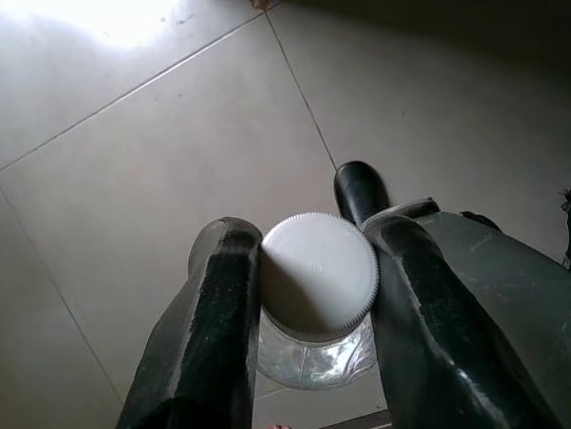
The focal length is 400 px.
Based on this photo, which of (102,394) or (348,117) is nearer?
(348,117)

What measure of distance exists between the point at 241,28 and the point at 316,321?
2.009ft

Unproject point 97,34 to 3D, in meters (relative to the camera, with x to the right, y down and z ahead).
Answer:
(-0.302, -0.289, 0.640)

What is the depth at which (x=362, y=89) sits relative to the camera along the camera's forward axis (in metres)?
0.601

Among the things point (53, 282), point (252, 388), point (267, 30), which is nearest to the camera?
point (252, 388)

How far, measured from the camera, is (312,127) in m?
0.622

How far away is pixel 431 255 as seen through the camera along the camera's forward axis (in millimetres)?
75

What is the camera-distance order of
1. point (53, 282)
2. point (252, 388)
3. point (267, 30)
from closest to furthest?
point (252, 388), point (267, 30), point (53, 282)

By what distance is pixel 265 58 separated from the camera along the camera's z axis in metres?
0.611

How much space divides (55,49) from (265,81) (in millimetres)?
352

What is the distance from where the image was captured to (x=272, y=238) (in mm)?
90

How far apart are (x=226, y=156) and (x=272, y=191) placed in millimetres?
94

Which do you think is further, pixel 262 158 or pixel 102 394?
pixel 102 394

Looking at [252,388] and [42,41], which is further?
[42,41]

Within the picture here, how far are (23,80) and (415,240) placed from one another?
0.783 m

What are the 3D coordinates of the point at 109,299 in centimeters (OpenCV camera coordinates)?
(-32.0, 15.5, 72.5)

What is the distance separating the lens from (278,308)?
8.4cm

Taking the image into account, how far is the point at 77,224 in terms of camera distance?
70.4 centimetres

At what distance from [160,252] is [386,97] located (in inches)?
17.69

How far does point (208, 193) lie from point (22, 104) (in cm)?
35.3

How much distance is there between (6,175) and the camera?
0.705 metres

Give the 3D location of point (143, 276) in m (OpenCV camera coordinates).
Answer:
(-0.251, 0.110, 0.707)

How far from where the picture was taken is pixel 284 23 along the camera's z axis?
1.963 feet
